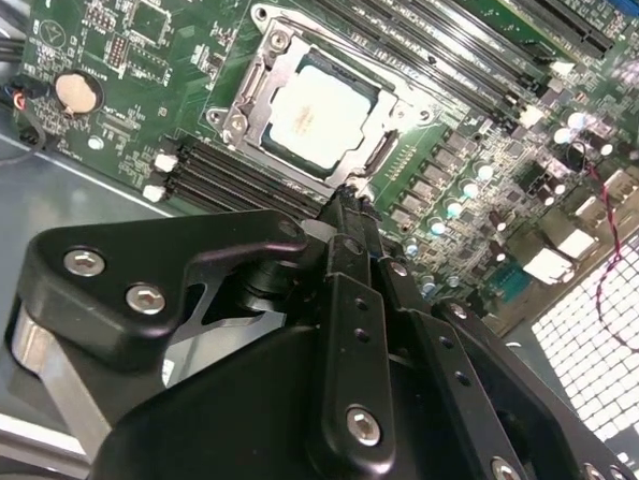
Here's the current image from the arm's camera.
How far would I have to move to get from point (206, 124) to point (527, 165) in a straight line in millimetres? Best guess: 176 millimeters.
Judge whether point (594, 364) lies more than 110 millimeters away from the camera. Yes.
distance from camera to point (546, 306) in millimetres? That's 243 millimeters.
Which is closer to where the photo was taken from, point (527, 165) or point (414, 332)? Point (414, 332) is the nearer one.
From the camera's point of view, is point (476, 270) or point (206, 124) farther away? Point (476, 270) is more distant.
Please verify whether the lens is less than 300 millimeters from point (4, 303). Yes.
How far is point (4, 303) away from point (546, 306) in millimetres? approx 263 millimeters
